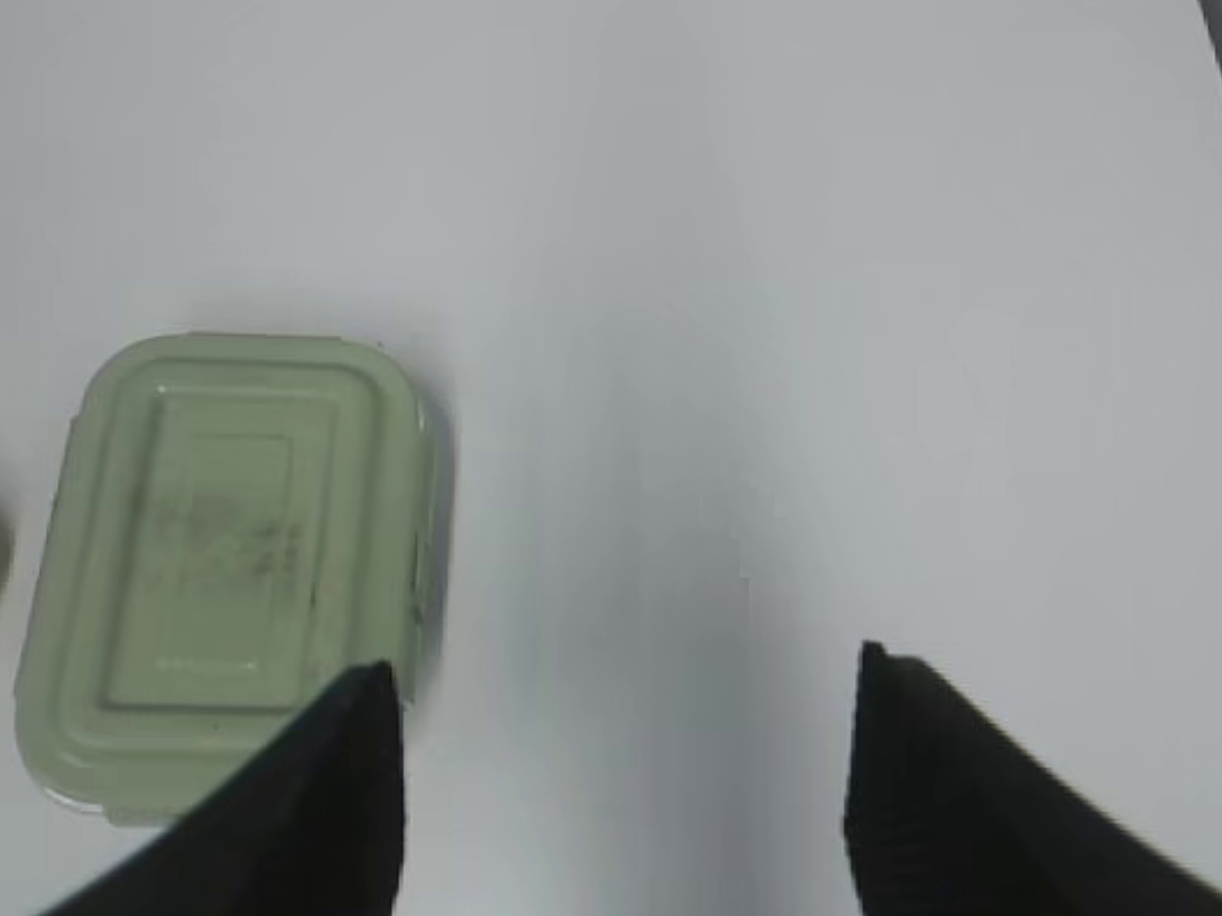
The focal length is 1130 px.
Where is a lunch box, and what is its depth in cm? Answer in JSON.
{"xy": [233, 571], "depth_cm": 31.7}
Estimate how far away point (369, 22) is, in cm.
46.3
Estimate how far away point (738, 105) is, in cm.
46.2
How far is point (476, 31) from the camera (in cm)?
46.6
